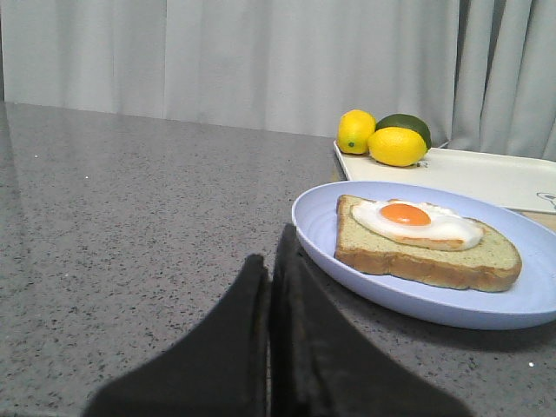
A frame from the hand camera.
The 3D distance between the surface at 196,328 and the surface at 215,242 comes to 277 millimeters.
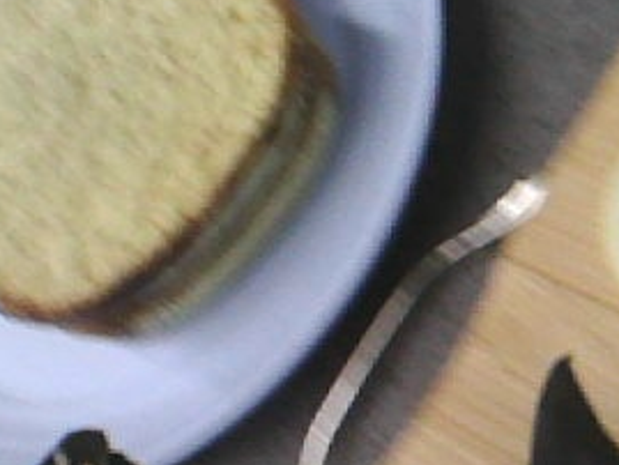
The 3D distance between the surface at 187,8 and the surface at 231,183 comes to 45 millimeters.
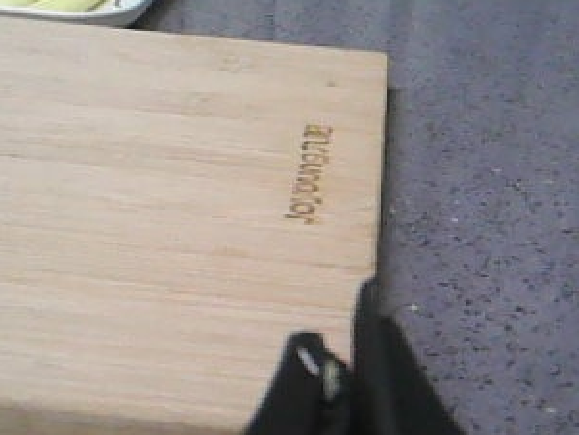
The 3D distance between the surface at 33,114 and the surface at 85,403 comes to 152 millimeters.
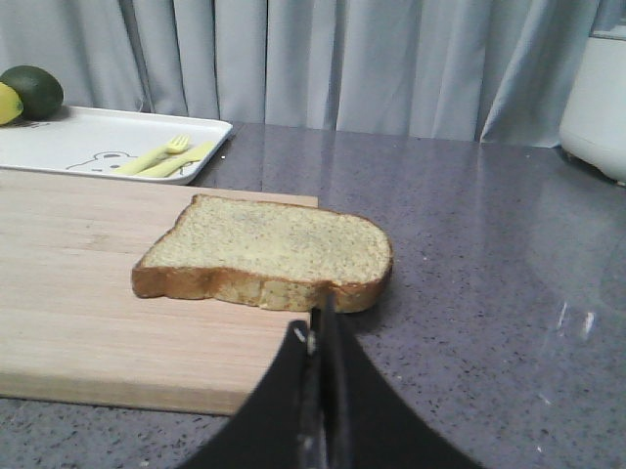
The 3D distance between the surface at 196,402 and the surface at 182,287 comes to 70 millimeters.
